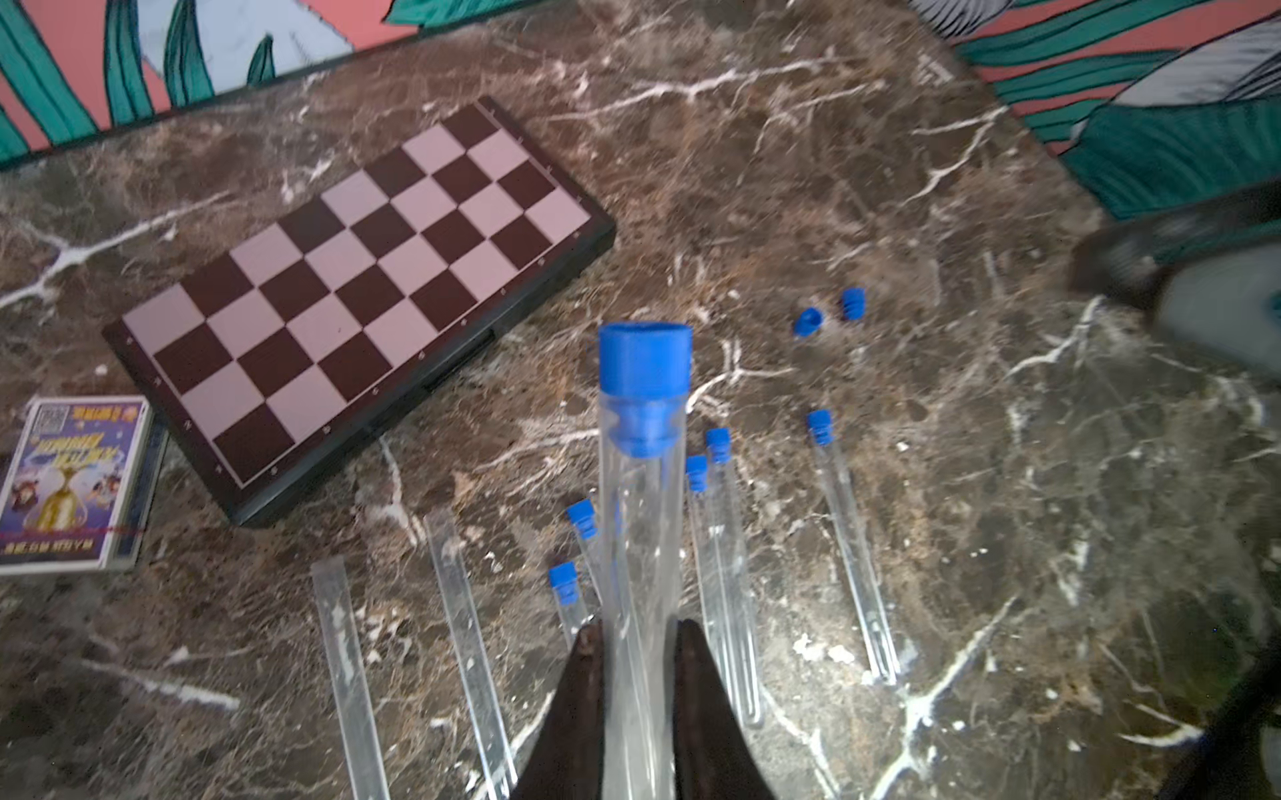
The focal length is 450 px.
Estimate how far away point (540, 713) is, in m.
0.25
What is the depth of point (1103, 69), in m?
0.42
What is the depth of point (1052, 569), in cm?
30.1
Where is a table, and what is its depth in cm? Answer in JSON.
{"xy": [1005, 518], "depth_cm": 30.9}
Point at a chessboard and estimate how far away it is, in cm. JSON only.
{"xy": [359, 291], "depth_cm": 28.3}
